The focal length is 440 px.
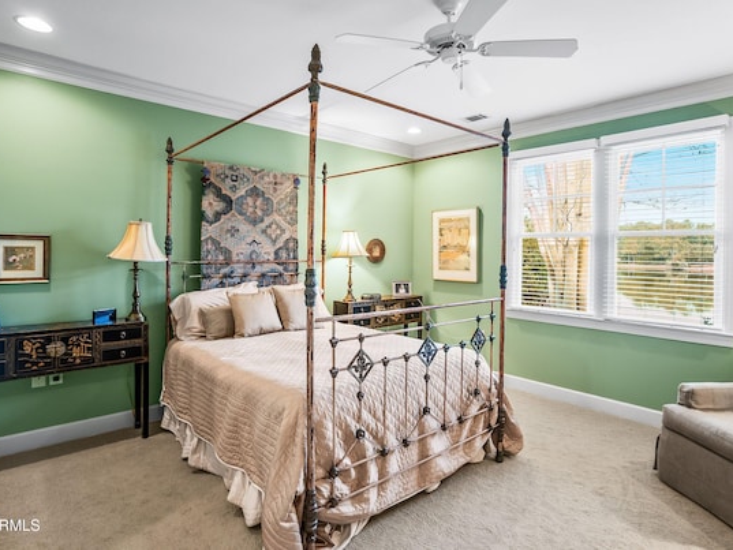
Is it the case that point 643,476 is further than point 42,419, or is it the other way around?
point 42,419

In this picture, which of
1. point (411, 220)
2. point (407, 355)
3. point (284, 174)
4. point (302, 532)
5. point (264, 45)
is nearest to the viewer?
point (302, 532)

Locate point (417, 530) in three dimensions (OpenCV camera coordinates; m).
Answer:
(0.26, 1.30, 2.22)

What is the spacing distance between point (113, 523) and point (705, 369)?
13.5ft

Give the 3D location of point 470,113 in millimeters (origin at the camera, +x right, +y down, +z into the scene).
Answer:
(1013, -1569, 4229)

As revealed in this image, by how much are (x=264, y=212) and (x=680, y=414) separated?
3.56 metres

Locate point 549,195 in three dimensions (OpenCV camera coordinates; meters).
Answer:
(1.83, -0.79, 4.33)

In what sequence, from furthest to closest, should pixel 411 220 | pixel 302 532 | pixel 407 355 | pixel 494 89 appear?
pixel 411 220
pixel 494 89
pixel 407 355
pixel 302 532

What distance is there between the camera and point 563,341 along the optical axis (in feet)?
13.7

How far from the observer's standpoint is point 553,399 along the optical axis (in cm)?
423

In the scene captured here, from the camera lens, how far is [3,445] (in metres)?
3.07

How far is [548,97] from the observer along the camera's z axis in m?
3.75

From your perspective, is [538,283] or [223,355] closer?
[223,355]

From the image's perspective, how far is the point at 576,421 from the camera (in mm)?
3661

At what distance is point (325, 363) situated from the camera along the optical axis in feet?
8.75

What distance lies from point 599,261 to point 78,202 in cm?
438

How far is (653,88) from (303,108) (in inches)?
117

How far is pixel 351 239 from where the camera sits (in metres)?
4.68

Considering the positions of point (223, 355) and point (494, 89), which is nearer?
point (223, 355)

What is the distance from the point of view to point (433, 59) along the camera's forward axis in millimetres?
2726

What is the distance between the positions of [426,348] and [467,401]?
54 cm

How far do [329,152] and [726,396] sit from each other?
13.1ft

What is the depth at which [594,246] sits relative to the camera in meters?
4.00
